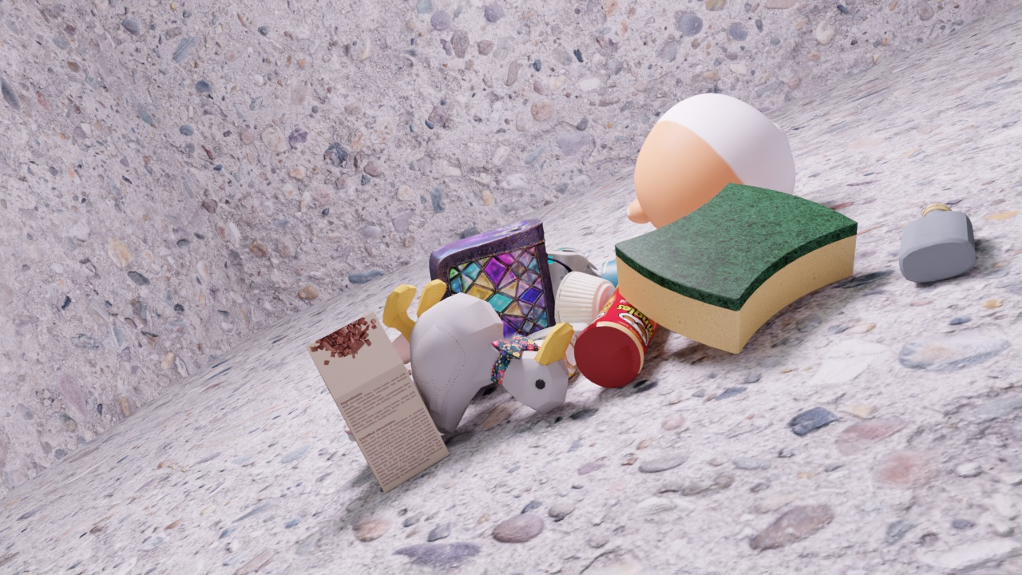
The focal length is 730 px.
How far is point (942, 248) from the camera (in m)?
0.824
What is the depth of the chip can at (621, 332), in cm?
98.5
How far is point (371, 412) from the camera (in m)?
0.908
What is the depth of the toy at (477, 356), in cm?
97.7
